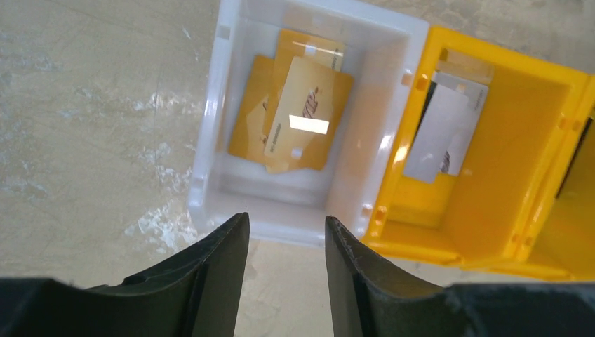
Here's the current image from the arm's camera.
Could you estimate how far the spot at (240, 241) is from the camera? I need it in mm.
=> 122 mm
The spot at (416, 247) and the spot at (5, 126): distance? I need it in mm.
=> 346 mm
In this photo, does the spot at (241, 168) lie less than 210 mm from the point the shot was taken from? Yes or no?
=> no
